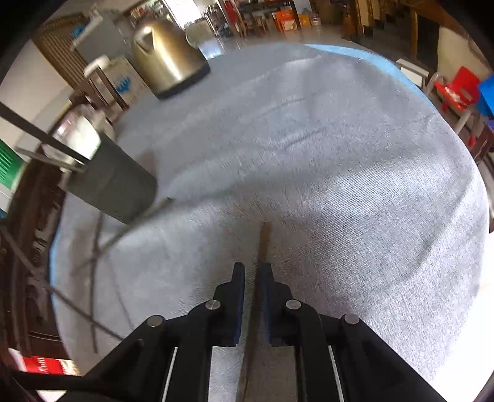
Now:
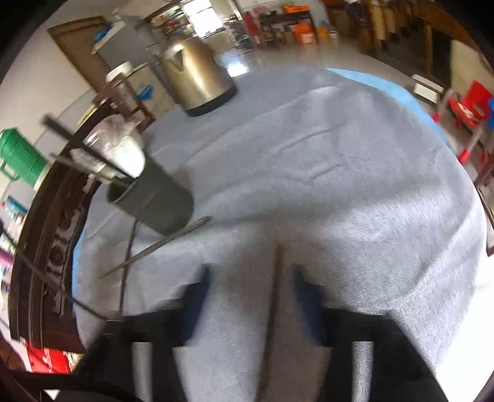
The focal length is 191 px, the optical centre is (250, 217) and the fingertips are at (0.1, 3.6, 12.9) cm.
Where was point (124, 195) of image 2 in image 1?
[77, 181]
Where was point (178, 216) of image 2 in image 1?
[138, 201]
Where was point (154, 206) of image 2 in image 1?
[111, 192]
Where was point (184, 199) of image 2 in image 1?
[144, 181]
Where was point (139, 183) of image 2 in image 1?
[90, 165]
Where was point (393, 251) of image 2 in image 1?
[389, 227]
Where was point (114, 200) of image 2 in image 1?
[68, 188]
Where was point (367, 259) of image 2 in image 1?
[358, 237]
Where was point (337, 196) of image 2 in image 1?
[316, 164]
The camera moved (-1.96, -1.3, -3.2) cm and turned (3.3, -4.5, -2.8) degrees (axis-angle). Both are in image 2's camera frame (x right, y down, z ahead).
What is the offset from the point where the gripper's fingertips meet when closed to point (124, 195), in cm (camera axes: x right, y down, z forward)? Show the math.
In image 1: (77, 181)
Lens distortion: too large to triangulate
Estimated depth ≈ 16.9 cm
Right of the camera ≈ -13.4 cm
Down from the camera ≈ -2.4 cm
Offset = (right, down, depth) - fingertips = (-13.4, -2.4, 16.9) - (0.1, 3.6, 12.9) = (-13.5, -6.0, 4.0) cm
Would closing now pinch that exact spot? no
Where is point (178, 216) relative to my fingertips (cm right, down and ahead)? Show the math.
In image 1: (138, 201)
Lens distortion: too large to triangulate
Estimated depth ≈ 23.4 cm
Right of the camera ≈ -9.3 cm
Down from the camera ≈ -0.1 cm
Offset = (right, down, depth) - fingertips = (-9.3, -0.1, 23.4) - (0.1, 3.6, 12.9) = (-9.4, -3.7, 10.5) cm
Would closing now pinch that exact spot? no
